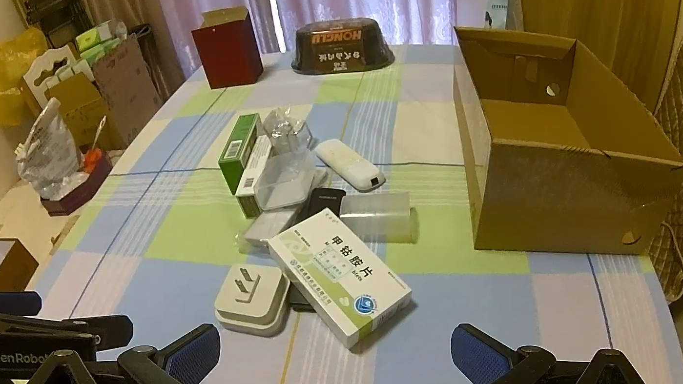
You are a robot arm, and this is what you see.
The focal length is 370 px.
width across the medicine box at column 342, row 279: 73 millimetres
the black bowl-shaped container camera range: 633 millimetres
